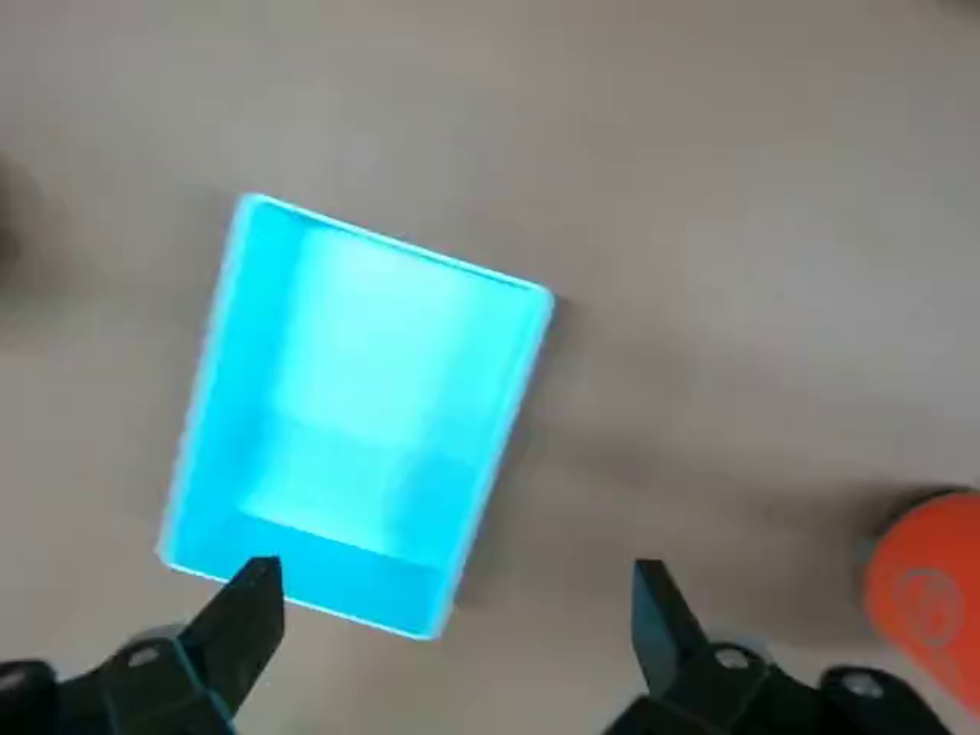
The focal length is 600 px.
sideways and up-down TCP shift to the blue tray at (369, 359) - Left by 12 cm and up by 1 cm
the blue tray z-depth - 57 cm
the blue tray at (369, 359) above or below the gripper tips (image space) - Above
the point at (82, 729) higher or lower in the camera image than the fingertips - Lower
